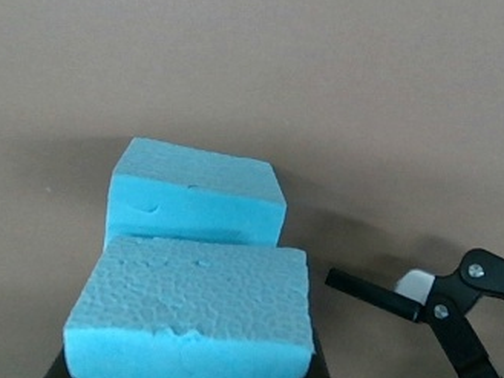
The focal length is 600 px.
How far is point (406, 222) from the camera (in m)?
0.264
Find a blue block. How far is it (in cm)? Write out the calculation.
Location: (187, 334)
Edge pixels: (67, 365), (306, 367)
Size in the image = sqrt((306 - 67)**2 + (367 - 365)**2) = 239 px
Real size ~ 5.2 cm
Distance = focal length * real size / size in the image = 600 * 5.2 / 239 = 13.1 cm
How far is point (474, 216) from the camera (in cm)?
26.4
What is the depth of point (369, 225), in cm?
26.3
